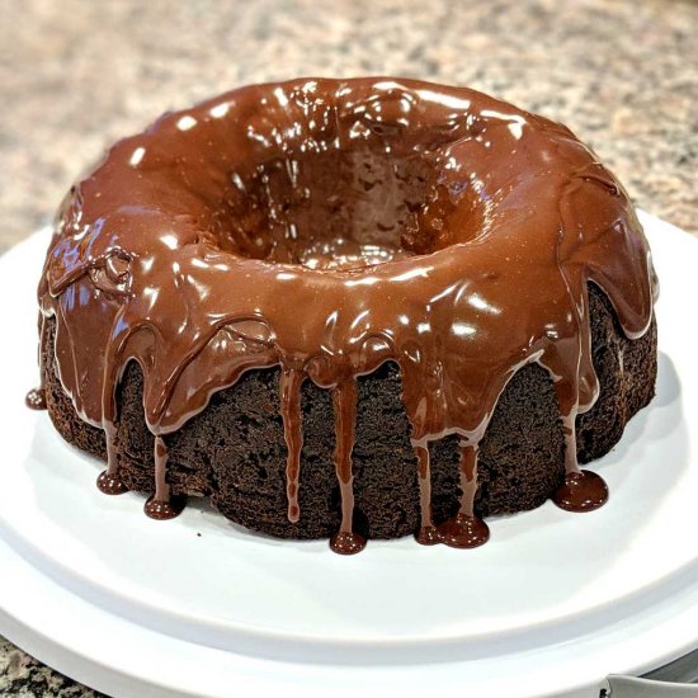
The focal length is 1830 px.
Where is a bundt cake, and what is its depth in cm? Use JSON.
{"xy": [348, 311], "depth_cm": 69.8}
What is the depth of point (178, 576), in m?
0.706
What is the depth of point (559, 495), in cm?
74.4
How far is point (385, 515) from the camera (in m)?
0.731
